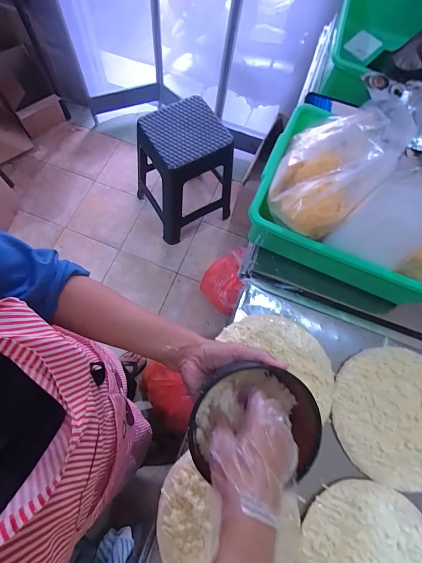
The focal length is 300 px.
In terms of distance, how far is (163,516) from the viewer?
0.41m

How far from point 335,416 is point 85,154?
1632mm

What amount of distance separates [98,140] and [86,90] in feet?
0.81

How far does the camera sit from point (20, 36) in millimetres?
1371

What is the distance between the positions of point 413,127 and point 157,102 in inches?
56.52

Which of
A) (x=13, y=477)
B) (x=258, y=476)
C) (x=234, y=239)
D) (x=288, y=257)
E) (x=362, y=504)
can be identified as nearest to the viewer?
(x=13, y=477)

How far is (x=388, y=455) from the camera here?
18.93 inches

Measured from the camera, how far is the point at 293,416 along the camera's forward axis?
37.5 cm

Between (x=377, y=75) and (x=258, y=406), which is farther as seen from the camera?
(x=377, y=75)

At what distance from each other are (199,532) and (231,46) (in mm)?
1703

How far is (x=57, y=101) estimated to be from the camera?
4.643 ft

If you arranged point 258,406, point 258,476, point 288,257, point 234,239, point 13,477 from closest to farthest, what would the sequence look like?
1. point 13,477
2. point 258,476
3. point 258,406
4. point 288,257
5. point 234,239

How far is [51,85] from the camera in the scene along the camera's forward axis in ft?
5.24

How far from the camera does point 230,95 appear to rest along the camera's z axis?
6.002 ft

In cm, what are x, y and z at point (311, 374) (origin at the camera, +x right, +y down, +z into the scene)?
(15.6, 14.7, 50.2)

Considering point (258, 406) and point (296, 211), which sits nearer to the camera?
point (258, 406)

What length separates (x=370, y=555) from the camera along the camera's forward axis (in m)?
0.44

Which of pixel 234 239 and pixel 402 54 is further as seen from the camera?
pixel 234 239

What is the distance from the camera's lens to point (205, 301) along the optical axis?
1.31 meters

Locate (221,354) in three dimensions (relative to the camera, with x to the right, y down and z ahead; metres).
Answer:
(0.009, 0.090, 0.379)

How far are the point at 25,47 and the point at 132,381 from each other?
5.906 ft

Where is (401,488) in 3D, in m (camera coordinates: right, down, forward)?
(0.276, 0.305, 0.480)

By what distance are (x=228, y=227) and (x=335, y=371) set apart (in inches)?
42.10
